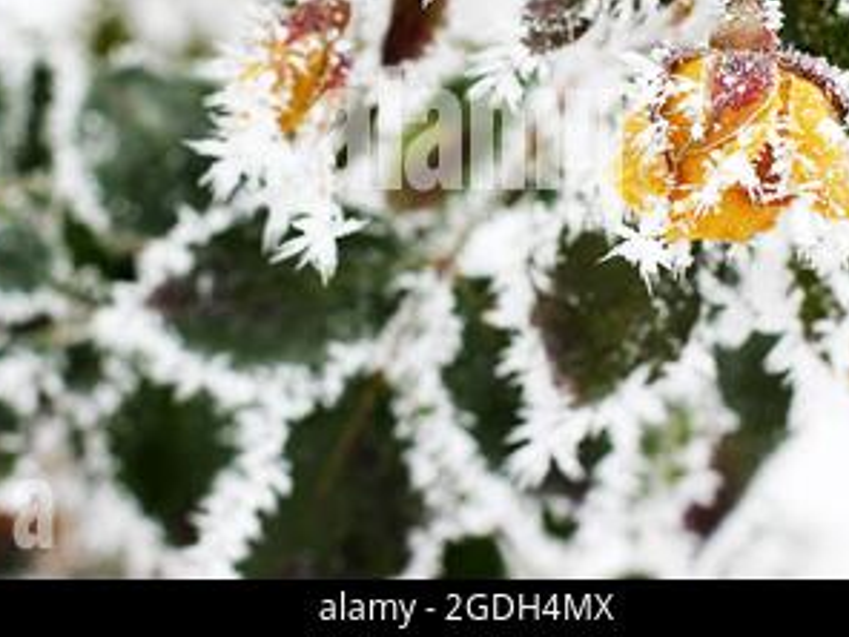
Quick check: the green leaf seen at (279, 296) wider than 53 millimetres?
no
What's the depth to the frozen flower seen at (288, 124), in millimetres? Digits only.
371
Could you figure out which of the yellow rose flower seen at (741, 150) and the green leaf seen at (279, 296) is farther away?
green leaf
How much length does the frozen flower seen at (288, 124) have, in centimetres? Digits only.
3.4
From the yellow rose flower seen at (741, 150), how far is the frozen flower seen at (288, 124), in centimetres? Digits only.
7.4
